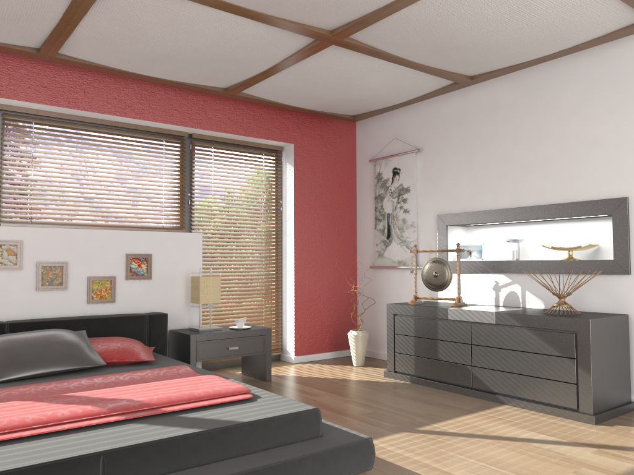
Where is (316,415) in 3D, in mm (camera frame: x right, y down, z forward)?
(-4, 773, 2375)

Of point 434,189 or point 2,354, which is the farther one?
point 434,189

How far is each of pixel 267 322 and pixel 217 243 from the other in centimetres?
91

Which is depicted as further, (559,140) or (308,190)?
(308,190)

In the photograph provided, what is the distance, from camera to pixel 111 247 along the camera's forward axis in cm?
413

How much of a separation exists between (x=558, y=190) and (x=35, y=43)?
3739 mm

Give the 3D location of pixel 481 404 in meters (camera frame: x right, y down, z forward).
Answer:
(1.10, 1.11, 3.66)

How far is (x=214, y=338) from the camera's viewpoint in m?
4.13

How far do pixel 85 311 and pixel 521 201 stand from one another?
11.1 feet

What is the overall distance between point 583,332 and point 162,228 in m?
3.30

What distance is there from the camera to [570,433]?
9.89 feet

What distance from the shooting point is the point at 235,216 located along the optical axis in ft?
16.9

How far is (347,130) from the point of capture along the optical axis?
5731 mm

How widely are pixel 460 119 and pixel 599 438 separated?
2.77m

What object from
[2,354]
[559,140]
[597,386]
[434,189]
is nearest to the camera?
[2,354]

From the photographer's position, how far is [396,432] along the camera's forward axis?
3.05 metres

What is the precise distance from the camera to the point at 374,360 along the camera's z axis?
5.32 meters

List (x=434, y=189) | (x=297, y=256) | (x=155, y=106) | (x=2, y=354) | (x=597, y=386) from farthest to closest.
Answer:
(x=297, y=256) > (x=434, y=189) > (x=155, y=106) > (x=597, y=386) > (x=2, y=354)

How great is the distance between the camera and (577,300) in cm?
386

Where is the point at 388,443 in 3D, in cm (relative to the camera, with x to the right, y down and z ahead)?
(37, 108, 287)

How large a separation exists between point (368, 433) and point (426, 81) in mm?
2696

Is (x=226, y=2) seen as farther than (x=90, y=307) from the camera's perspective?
No

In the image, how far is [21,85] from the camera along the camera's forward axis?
3896mm
